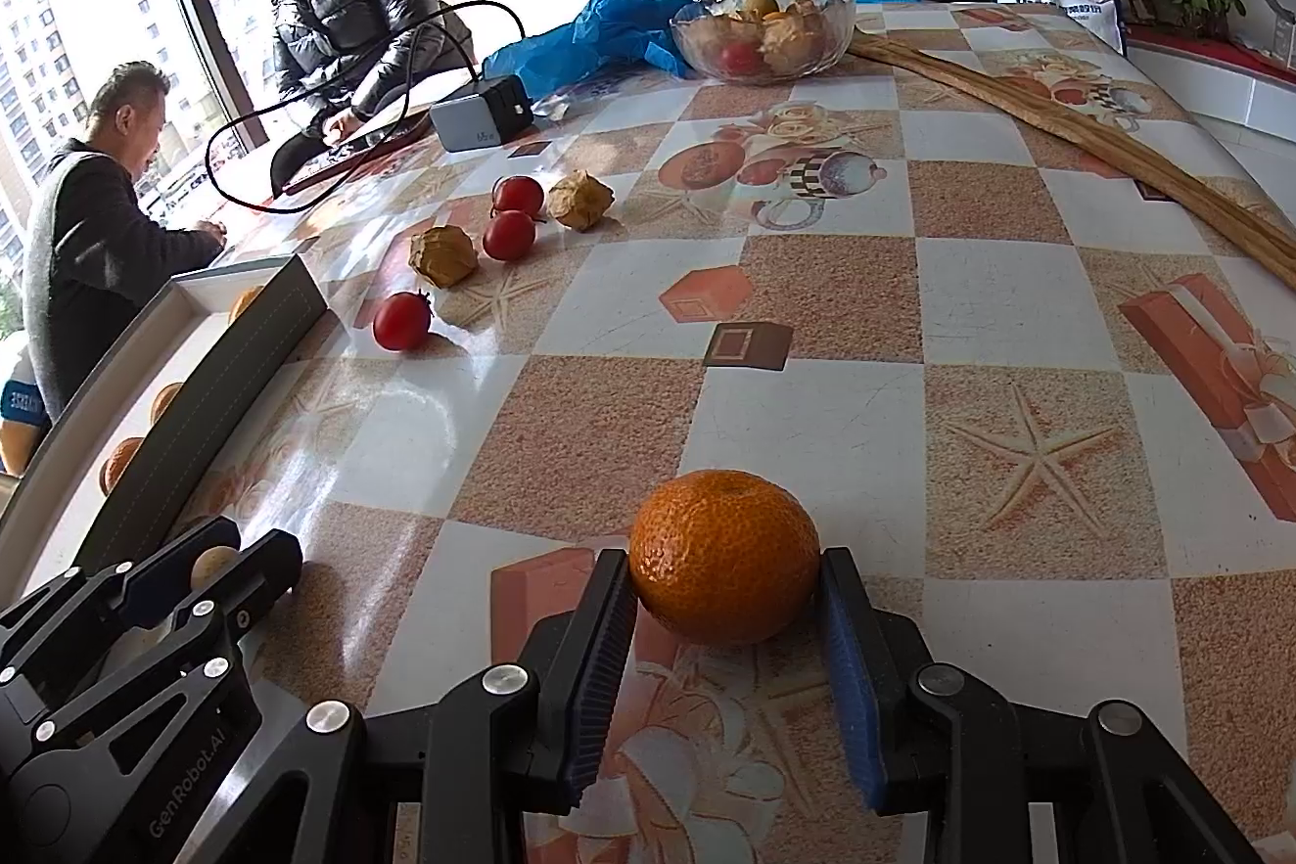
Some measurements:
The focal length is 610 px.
width of the orange tangerine near (725,557)?
A: 54 mm B: 24 mm C: 36 mm D: 80 mm
C: 36 mm
I'd like the distance from the camera to the long wooden strip near (1151,163).
A: 213 mm B: 121 mm C: 373 mm
A: 213 mm
What's the range from the camera to the orange tangerine near (725,557)?
A: 171 mm B: 289 mm C: 101 mm D: 60 mm
C: 101 mm
